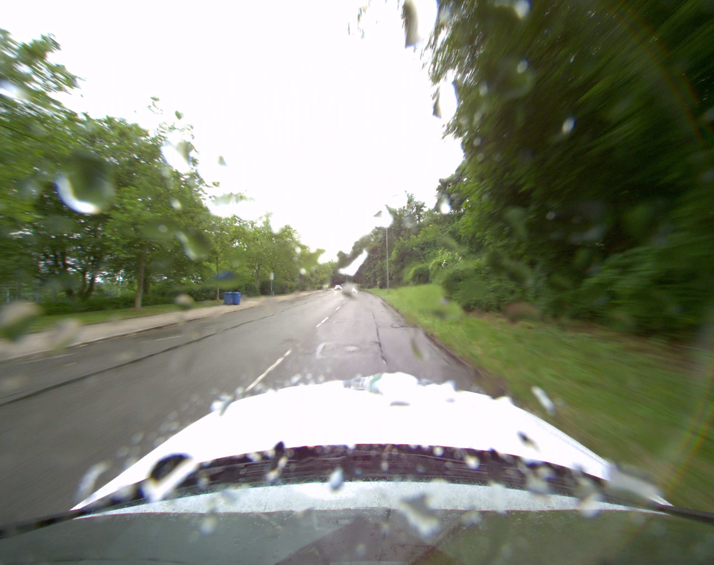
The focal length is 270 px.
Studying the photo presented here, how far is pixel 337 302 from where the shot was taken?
2299cm

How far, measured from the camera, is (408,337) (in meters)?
7.55

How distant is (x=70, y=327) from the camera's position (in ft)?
35.7

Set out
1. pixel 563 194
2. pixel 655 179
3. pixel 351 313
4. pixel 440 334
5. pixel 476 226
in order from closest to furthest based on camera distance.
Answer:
pixel 655 179
pixel 563 194
pixel 440 334
pixel 476 226
pixel 351 313

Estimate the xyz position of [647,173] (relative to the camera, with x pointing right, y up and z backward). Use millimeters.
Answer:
(3610, 1345, -3381)

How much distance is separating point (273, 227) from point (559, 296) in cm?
3283

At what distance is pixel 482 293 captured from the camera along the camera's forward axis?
31.2 ft

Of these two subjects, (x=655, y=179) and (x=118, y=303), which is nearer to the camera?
(x=655, y=179)

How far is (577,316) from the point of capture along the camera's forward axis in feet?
20.0

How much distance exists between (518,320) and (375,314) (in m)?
6.80

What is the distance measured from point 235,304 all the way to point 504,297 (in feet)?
68.8

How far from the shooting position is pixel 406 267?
130ft

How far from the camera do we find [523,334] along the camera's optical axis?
18.3 ft

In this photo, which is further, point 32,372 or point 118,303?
point 118,303

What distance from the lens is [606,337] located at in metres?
4.76

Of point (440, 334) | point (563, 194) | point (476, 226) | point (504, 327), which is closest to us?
point (563, 194)

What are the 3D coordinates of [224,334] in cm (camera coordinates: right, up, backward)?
(-446, -172, -871)

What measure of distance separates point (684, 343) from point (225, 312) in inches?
749

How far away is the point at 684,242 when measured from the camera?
3239 mm

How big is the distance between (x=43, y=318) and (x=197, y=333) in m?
10.0

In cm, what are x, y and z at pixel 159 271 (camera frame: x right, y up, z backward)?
(-1744, 77, -2302)

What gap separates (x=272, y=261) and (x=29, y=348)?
34.8 metres
